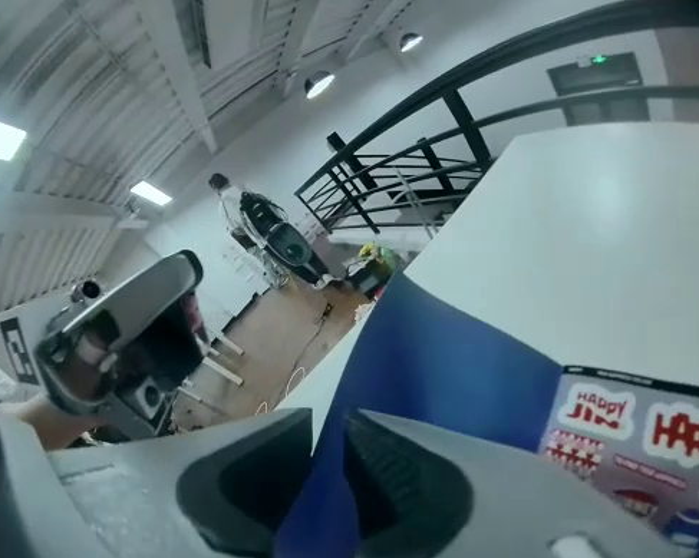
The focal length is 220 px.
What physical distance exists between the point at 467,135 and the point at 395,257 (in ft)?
3.79

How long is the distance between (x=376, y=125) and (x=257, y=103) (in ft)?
12.77

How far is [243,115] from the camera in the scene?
3.36 m

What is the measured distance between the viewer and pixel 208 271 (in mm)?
3659

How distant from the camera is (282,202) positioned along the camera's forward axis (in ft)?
13.16

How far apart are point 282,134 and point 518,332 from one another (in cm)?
481.2

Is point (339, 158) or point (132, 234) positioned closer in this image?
point (339, 158)

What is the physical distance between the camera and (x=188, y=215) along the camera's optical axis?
3355 millimetres

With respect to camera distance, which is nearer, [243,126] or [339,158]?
[339,158]

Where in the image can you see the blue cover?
[441, 360]

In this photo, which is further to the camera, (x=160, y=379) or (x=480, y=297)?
(x=480, y=297)

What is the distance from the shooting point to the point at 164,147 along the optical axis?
7.707ft

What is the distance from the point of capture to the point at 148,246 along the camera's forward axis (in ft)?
10.20

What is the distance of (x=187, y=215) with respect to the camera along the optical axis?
3346 millimetres

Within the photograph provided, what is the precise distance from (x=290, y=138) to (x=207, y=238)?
99.29 inches

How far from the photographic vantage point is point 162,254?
127.38 inches

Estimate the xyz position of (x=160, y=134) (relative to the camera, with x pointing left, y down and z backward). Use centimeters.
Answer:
(250.6, -206.9, -206.3)

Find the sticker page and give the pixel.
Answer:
(649, 446)

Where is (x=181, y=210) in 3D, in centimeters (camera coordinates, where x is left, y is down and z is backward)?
(304.6, -134.1, -328.1)
